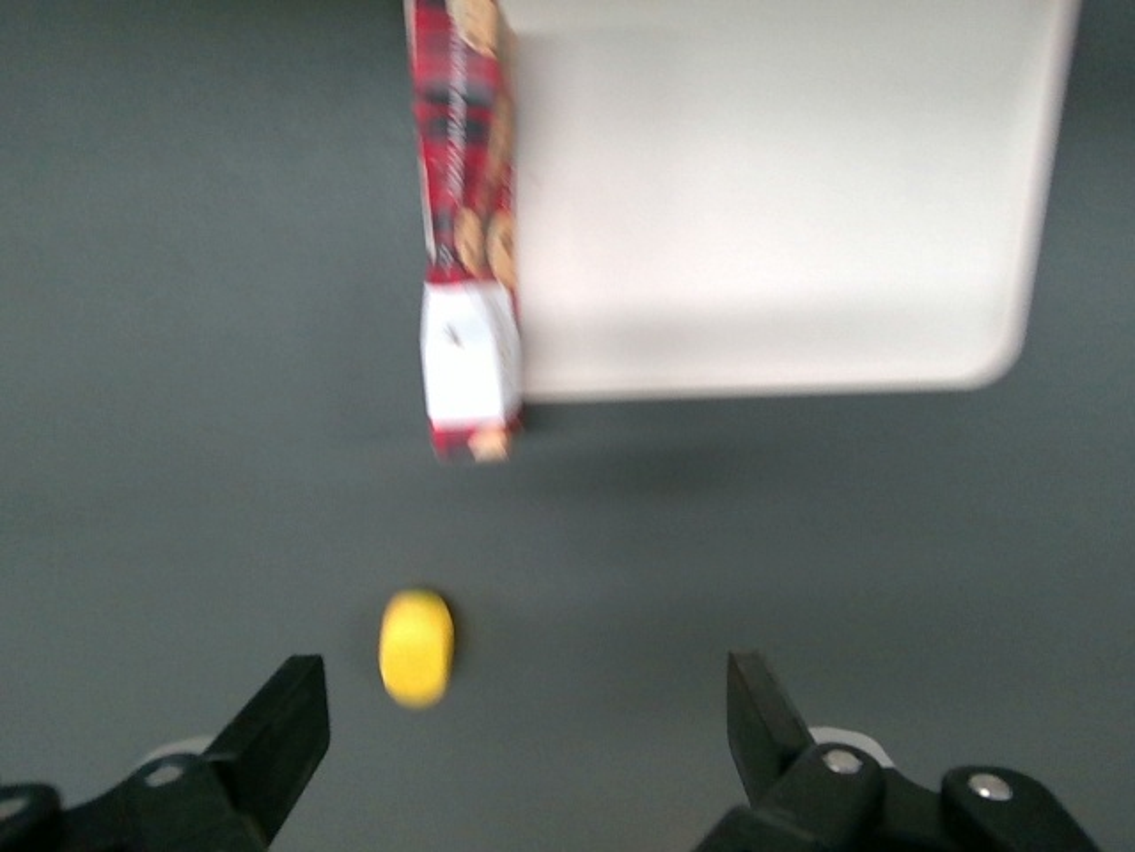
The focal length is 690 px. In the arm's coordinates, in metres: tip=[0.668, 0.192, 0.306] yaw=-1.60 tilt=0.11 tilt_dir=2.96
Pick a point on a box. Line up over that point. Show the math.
Box: at (465, 231)
Spot straight below the gripper: (558, 388)
Gap right in the image ≈ -0.050 m
Gap up in the image ≈ 0.100 m
Image right, in the arm's axes = (cos(yaw), sin(yaw)) = (cos(-1.60), sin(-1.60)) = (-0.029, -1.000)
Image up, in the arm's axes = (-sin(yaw), cos(yaw)) = (1.000, -0.029)
Move = gap right × image right + gap up × image up = -0.050 × (-0.029, -1.000) + 0.100 × (1.000, -0.029) = (0.101, 0.047) m
Goal = tip + move = (0.668, 0.192) + (0.101, 0.047) = (0.769, 0.239) m
Length of the move = √(0.101² + 0.047²) = 0.111 m
Lined up to begin with (within 0.02 m)? 0.111 ≥ 0.02, so no
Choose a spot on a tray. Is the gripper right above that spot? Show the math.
Tray: at (781, 196)
Spot straight below the gripper: (558, 388)
Gap right in the image ≈ 0.139 m
Gap up in the image ≈ 0.120 m
Image right, in the arm's axes = (cos(yaw), sin(yaw)) = (cos(-1.60), sin(-1.60)) = (-0.029, -1.000)
Image up, in the arm's axes = (-sin(yaw), cos(yaw)) = (1.000, -0.029)
Move = gap right × image right + gap up × image up = 0.139 × (-0.029, -1.000) + 0.120 × (1.000, -0.029) = (0.116, -0.142) m
Goal = tip + move = (0.668, 0.192) + (0.116, -0.142) = (0.784, 0.050) m
Length of the move = √(0.116² + (-0.142)²) = 0.183 m
Lined up (within 0.02 m)? 0.183 ≥ 0.02, so no
